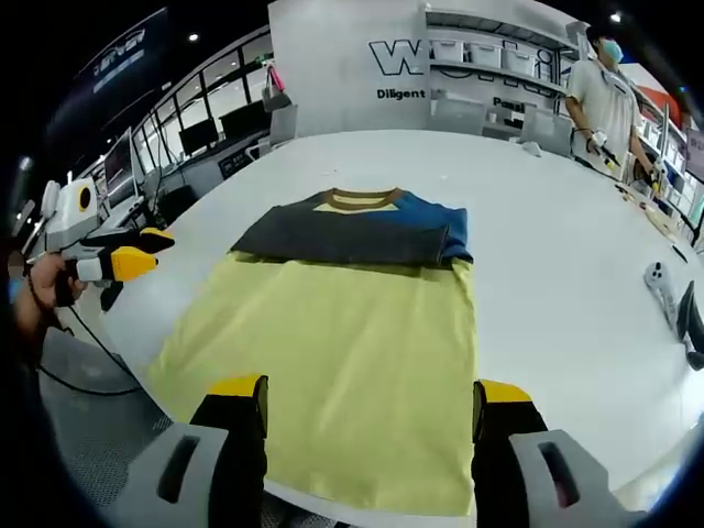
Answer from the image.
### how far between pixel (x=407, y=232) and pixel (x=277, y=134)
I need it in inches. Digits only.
88.8

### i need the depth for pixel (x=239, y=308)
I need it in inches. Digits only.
9.8

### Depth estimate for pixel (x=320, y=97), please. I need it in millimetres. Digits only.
2080

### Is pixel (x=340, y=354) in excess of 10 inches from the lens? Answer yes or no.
No.

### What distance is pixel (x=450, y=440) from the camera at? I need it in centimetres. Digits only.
13.4

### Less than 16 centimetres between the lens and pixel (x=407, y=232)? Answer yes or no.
No.

